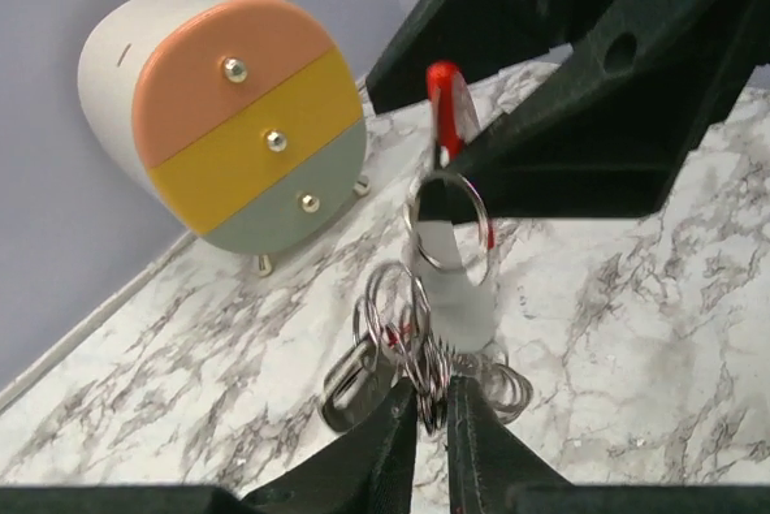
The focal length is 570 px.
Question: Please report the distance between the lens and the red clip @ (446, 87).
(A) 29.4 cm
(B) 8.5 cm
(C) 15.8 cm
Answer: C

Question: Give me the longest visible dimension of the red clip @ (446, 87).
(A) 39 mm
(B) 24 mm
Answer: B

